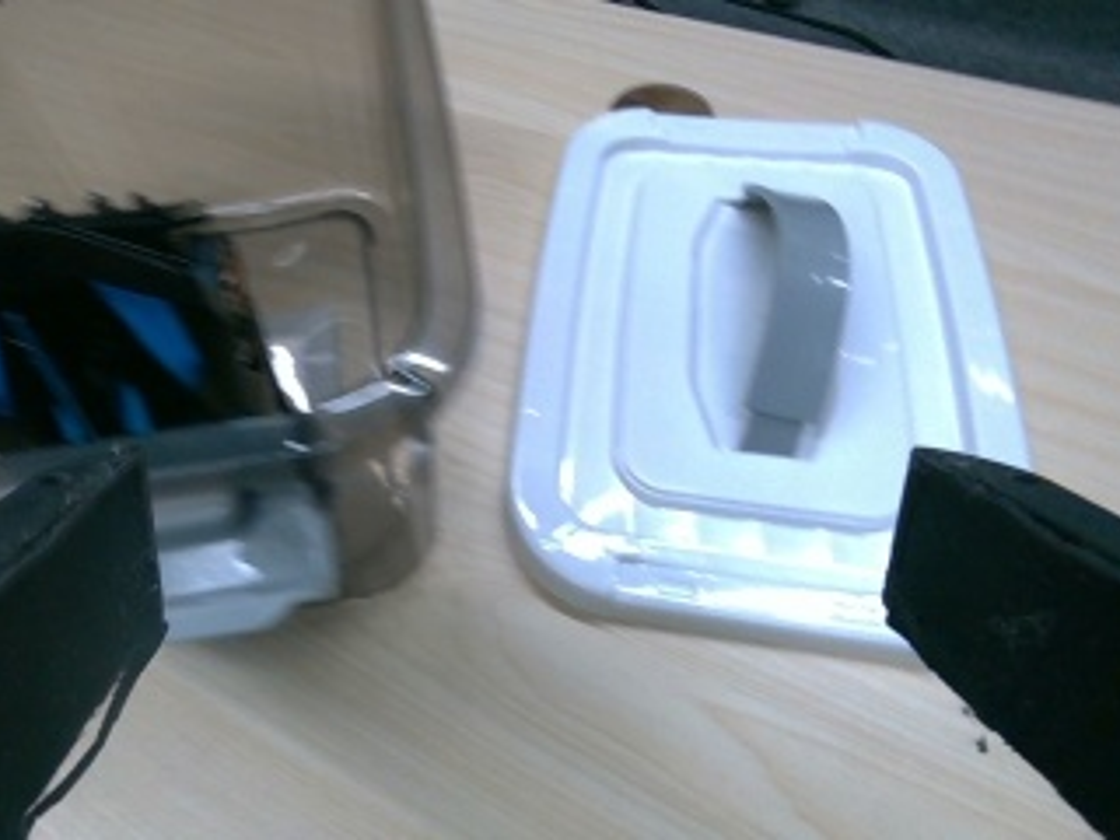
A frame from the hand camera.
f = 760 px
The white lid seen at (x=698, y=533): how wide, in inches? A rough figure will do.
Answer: about 7in
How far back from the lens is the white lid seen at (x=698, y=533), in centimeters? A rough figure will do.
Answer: about 25cm
